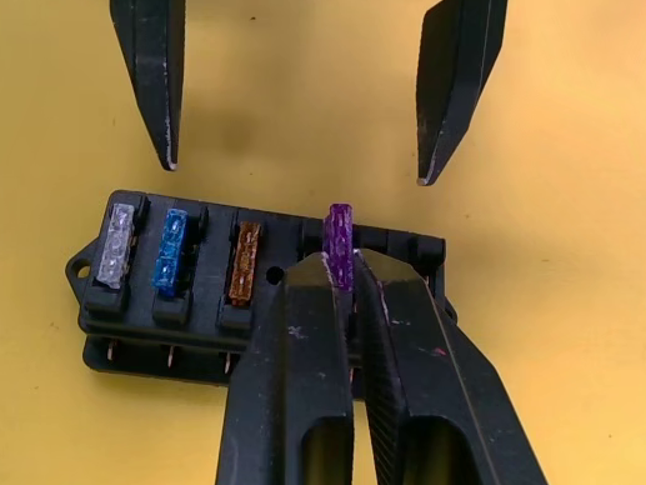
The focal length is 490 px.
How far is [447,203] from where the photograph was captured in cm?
17.0

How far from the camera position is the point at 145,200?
0.131 metres

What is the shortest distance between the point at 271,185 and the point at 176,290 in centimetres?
5.3

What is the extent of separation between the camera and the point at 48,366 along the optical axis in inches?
5.18

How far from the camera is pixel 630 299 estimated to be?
0.563 feet

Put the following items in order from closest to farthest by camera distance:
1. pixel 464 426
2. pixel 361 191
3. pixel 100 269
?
pixel 464 426 → pixel 100 269 → pixel 361 191

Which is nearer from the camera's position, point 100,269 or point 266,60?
point 100,269

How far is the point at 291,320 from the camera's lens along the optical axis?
70 mm

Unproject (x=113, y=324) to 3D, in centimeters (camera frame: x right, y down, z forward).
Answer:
(-5.3, 2.1, 12.1)

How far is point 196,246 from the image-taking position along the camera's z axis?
0.131 meters

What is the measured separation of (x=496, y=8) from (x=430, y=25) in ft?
0.059

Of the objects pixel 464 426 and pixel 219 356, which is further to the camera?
pixel 219 356

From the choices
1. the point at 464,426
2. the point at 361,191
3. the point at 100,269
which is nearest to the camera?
the point at 464,426

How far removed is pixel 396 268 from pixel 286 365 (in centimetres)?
3.0

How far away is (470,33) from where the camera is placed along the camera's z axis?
0.123 m

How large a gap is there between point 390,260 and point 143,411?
87mm

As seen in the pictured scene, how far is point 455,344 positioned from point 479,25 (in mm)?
89

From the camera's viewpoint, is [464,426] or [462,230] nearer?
[464,426]

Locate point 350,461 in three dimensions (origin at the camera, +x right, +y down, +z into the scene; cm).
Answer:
(0.3, 2.7, 6.1)

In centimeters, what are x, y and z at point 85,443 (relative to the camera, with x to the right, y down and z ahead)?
(-6.3, 5.3, 12.8)

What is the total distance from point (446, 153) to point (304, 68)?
2.93 inches

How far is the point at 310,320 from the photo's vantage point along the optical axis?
2.76 inches

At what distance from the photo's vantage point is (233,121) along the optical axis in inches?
6.57
